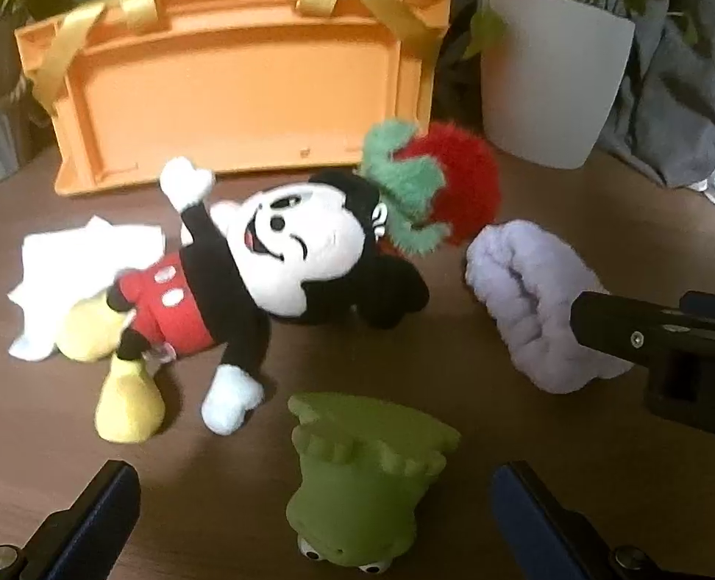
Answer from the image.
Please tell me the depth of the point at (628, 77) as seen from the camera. 42.0 centimeters
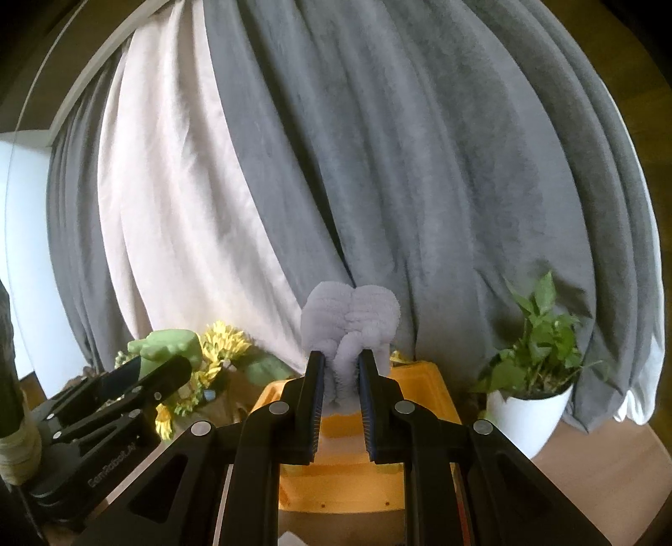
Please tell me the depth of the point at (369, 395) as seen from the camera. 8.6 centimeters
